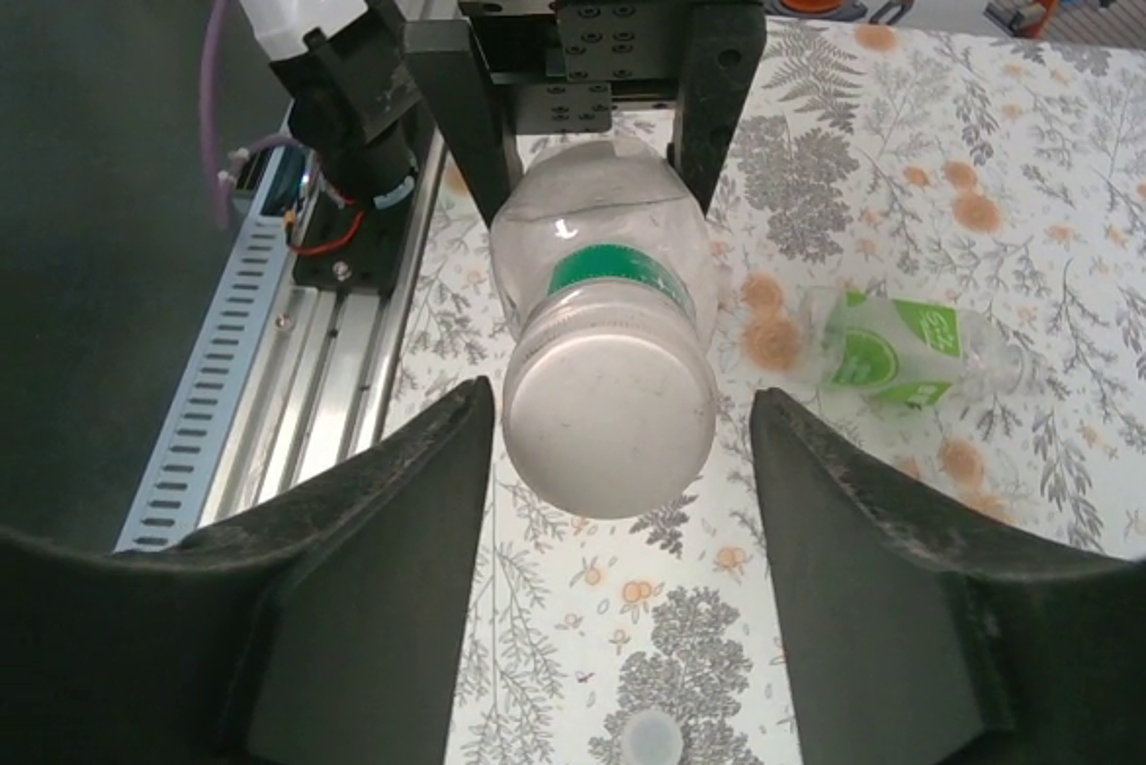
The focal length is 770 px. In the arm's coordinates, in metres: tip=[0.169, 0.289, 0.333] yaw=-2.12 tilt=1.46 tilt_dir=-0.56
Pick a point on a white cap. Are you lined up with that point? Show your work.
White cap: at (611, 386)
Where the gripper would land if it went straight down: (620, 403)
Gap right in the image ~ -0.002 m
Gap up in the image ~ -0.004 m
Image right, in the arm's axes = (cos(yaw), sin(yaw)) = (cos(-2.12), sin(-2.12)) = (-0.522, -0.853)
Image up, in the arm's axes = (-sin(yaw), cos(yaw)) = (0.853, -0.522)
Move = gap right * image right + gap up * image up = -0.002 * (-0.522, -0.853) + (-0.004) * (0.853, -0.522) = (-0.002, 0.004) m
New position = tip + move = (0.169, 0.289) + (-0.002, 0.004) = (0.167, 0.293) m
Length of the move = sqrt((-0.002)**2 + 0.004**2) = 0.004 m
Lined up (within 0.02 m)? 0.004 < 0.02, so yes
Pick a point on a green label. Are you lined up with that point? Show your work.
Green label: at (597, 263)
Where the gripper would land if it went straight down: (620, 403)
Gap right in the image ~ -0.005 m
Gap up in the image ~ 0.035 m
Image right, in the arm's axes = (cos(yaw), sin(yaw)) = (cos(-2.12), sin(-2.12)) = (-0.522, -0.853)
Image up, in the arm's axes = (-sin(yaw), cos(yaw)) = (0.853, -0.522)
Move = gap right * image right + gap up * image up = -0.005 * (-0.522, -0.853) + 0.035 * (0.853, -0.522) = (0.032, -0.014) m
New position = tip + move = (0.169, 0.289) + (0.032, -0.014) = (0.201, 0.275) m
Length of the move = sqrt(0.032**2 + (-0.014)**2) = 0.035 m
Lined up (within 0.02 m)? 0.035 >= 0.02, so no
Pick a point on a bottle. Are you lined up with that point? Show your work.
Bottle: at (884, 347)
Where the gripper would land if it went straight down: (620, 403)
Gap right in the image ~ 0.185 m
Gap up in the image ~ 0.177 m
Image right, in the arm's axes = (cos(yaw), sin(yaw)) = (cos(-2.12), sin(-2.12)) = (-0.522, -0.853)
Image up, in the arm's axes = (-sin(yaw), cos(yaw)) = (0.853, -0.522)
Move = gap right * image right + gap up * image up = 0.185 * (-0.522, -0.853) + 0.177 * (0.853, -0.522) = (0.054, -0.250) m
New position = tip + move = (0.169, 0.289) + (0.054, -0.250) = (0.223, 0.039) m
Length of the move = sqrt(0.054**2 + (-0.250)**2) = 0.256 m
Lined up (within 0.02 m)? 0.256 >= 0.02, so no
